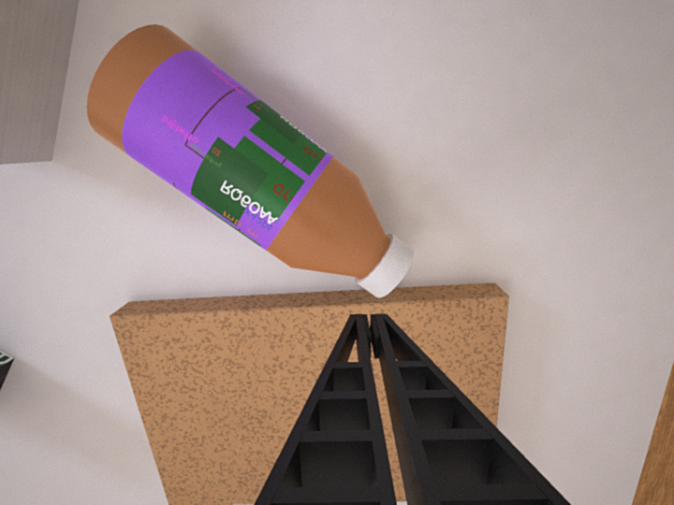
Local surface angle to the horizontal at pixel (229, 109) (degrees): 43
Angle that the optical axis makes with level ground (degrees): 72
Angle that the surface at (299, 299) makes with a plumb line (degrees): 0
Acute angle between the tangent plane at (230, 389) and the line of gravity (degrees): 90
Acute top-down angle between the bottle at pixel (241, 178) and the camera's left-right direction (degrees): 37
